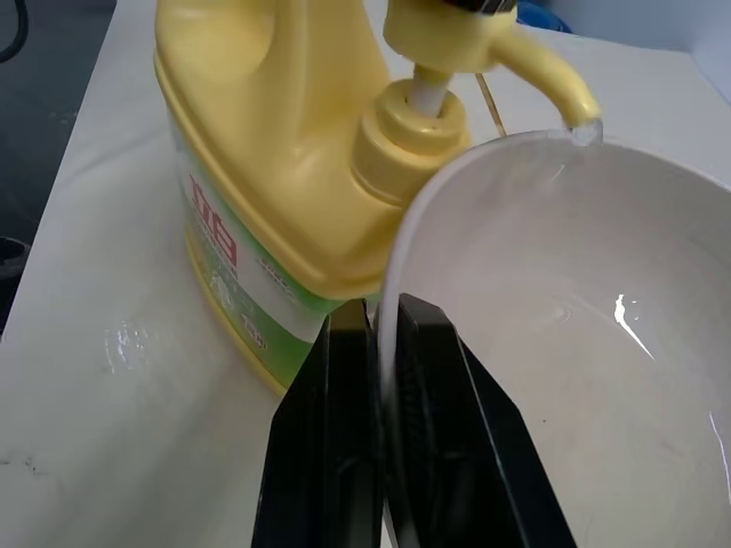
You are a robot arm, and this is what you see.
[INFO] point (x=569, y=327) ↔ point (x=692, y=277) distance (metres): 0.041
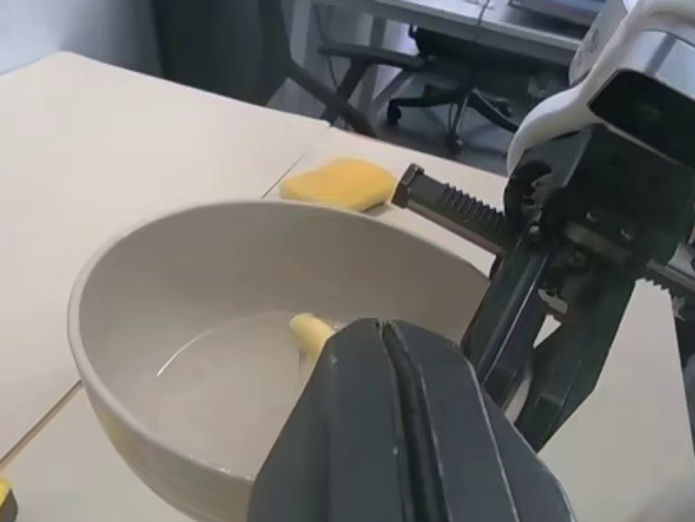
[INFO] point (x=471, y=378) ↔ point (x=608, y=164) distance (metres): 0.107
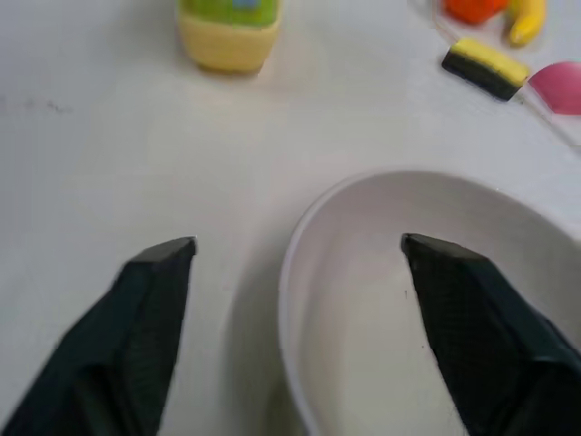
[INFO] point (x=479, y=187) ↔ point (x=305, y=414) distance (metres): 0.115
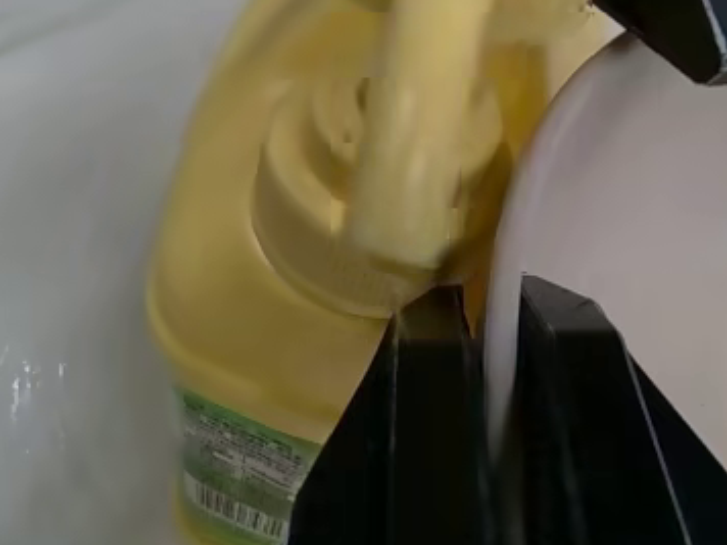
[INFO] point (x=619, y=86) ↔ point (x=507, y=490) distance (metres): 0.052
